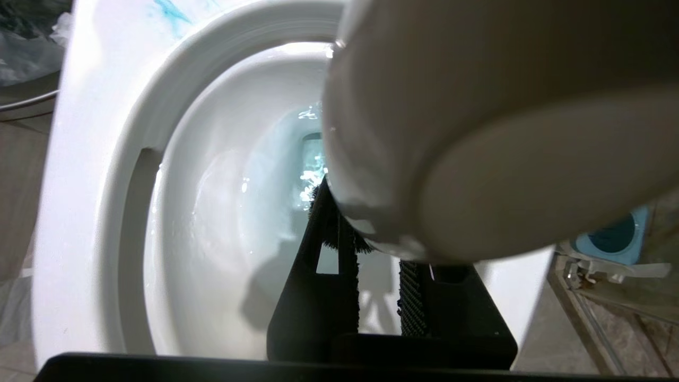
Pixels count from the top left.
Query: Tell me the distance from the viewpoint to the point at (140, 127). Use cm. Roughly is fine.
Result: 25cm
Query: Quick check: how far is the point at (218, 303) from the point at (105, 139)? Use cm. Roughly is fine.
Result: 19cm
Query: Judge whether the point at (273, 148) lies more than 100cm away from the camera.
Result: No
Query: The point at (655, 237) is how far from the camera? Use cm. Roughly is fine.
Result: 53cm
